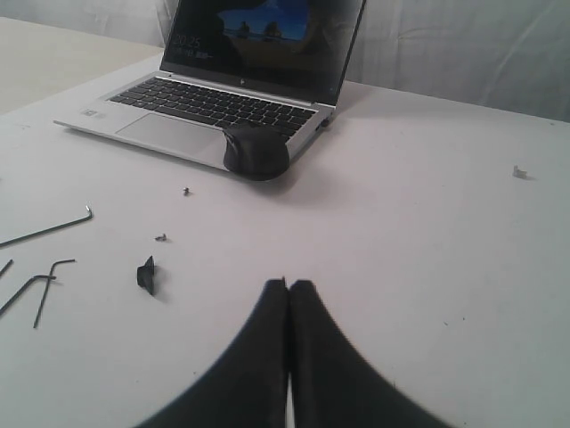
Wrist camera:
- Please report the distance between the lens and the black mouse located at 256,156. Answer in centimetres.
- About 44.0 centimetres.
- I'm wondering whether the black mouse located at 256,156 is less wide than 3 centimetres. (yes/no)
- no
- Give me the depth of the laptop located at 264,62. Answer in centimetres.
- Looks like 63.8 centimetres.
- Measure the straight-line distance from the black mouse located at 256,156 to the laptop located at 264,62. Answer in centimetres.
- I get 24.9 centimetres.
